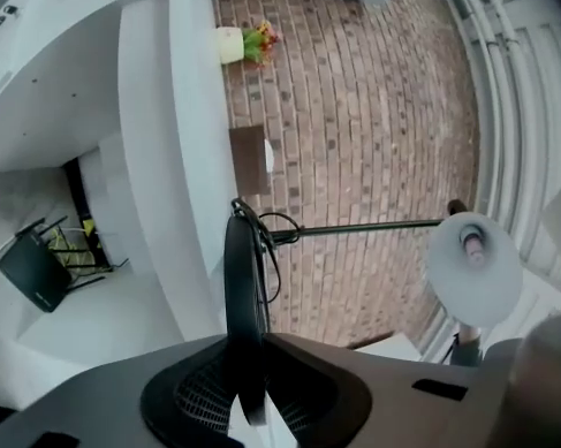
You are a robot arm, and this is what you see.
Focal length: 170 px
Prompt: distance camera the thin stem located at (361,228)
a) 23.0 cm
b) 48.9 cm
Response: a

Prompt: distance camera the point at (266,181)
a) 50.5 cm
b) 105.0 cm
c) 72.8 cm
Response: a

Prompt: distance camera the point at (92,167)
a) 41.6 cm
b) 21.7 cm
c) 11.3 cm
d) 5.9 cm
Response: a

